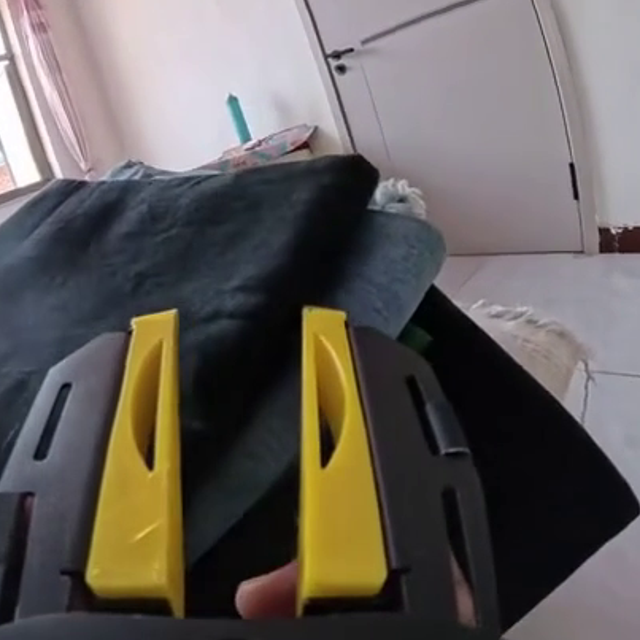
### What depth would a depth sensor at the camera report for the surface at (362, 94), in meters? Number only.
1.95

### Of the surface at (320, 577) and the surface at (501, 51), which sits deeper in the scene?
surface at (501, 51)

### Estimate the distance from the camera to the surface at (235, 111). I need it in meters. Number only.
2.27

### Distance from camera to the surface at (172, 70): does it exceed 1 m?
Yep

